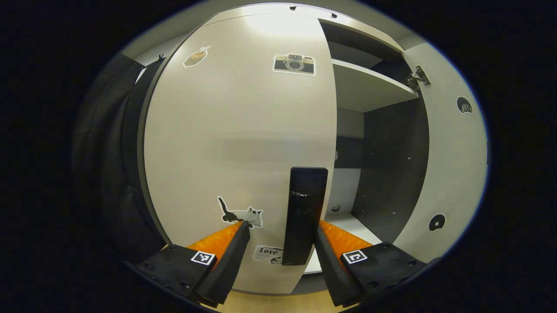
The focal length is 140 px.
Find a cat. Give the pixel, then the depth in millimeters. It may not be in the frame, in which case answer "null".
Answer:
(239,213), 148 mm
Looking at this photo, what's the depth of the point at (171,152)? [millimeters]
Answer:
About 139 mm.
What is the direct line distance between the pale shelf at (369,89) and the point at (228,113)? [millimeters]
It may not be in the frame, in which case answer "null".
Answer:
About 305 mm.
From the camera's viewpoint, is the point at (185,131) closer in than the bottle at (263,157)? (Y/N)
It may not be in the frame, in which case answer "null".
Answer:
null
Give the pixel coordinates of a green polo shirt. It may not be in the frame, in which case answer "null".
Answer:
null
